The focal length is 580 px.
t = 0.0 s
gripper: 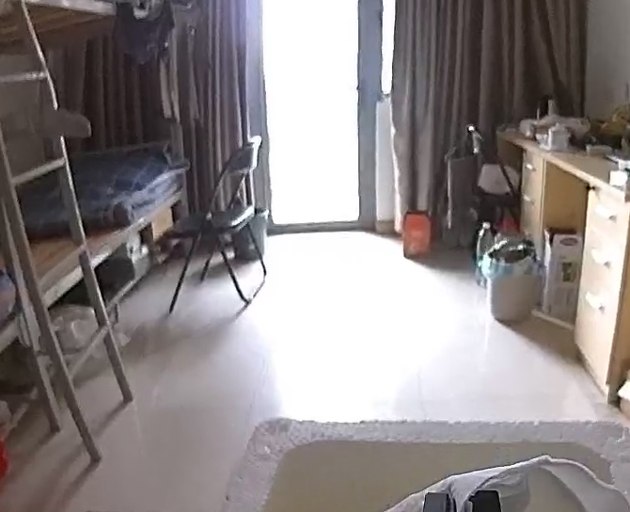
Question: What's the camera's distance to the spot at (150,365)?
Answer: 2.29m

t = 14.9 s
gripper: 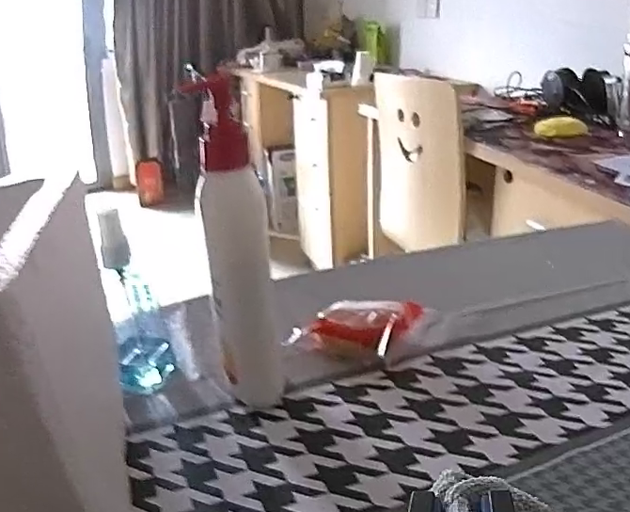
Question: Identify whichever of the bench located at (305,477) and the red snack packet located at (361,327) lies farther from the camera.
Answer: The red snack packet

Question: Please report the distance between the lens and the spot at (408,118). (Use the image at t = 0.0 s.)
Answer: 3.47m

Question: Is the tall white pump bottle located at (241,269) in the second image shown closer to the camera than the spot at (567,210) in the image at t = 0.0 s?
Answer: Yep

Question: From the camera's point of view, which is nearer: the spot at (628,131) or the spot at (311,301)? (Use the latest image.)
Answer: The spot at (311,301)

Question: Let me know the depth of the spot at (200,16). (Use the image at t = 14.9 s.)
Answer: 3.41m

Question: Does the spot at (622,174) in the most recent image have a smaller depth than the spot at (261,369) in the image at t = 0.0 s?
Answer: Yep

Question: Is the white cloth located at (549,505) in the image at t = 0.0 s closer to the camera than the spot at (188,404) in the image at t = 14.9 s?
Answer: Yep

